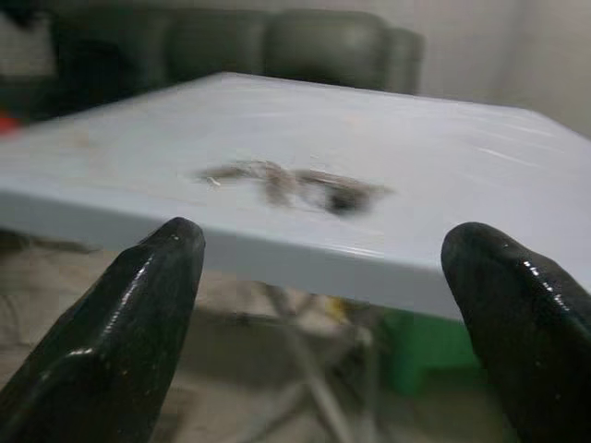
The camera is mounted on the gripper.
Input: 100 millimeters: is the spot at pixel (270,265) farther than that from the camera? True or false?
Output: true
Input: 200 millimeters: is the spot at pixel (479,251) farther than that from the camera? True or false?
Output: false
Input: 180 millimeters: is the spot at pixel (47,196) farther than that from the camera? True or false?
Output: true
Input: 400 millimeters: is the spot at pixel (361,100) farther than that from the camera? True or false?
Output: true
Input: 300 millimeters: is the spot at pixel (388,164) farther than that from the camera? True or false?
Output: true
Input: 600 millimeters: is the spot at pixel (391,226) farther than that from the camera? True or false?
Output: false
